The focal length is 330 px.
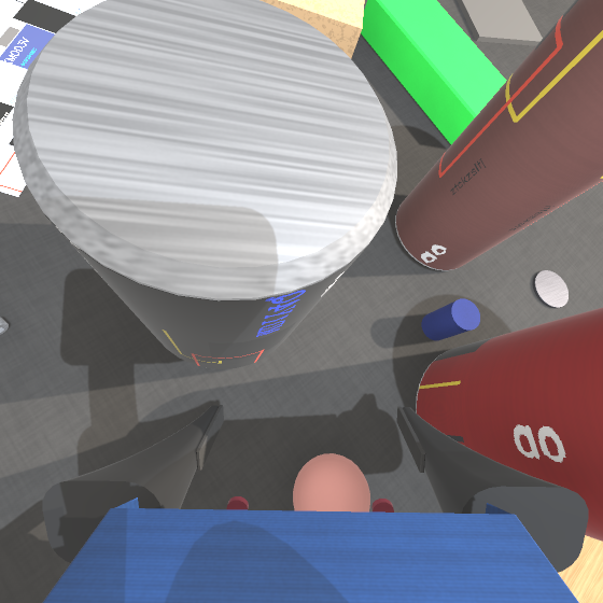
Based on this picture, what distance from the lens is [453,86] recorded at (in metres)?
0.21

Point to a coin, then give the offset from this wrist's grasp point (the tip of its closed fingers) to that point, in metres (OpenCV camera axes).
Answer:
(550, 289), offset (0.154, -0.055, 0.071)

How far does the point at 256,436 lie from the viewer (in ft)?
0.49

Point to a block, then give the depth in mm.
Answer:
(432, 60), 218 mm

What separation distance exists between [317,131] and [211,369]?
4.62 inches

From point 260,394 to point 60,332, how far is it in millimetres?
91

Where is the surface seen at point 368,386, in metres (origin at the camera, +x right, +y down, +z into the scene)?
(0.034, 0.042, 0.168)

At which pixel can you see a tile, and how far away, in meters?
(500, 22), 0.290 meters

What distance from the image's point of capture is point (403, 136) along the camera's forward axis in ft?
0.74

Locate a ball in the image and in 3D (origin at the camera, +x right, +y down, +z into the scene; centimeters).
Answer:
[331,486], at (1.1, 6.8, 12.2)

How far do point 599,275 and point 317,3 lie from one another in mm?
256

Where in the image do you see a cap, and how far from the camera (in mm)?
(451, 320), 161 mm

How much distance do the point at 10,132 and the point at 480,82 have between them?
27.7cm

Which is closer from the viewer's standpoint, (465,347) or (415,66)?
(465,347)

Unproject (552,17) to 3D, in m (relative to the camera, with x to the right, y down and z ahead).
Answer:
(0.241, -0.272, 0.320)

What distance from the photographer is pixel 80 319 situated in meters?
0.15

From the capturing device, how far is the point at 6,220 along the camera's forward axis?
6.06 inches

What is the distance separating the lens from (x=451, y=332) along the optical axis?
0.546 ft

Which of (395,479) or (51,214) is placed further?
(395,479)

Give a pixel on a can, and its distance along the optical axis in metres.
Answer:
(207,165), 0.059 metres

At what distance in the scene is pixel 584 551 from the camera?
1.01 m

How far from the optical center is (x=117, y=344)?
148mm
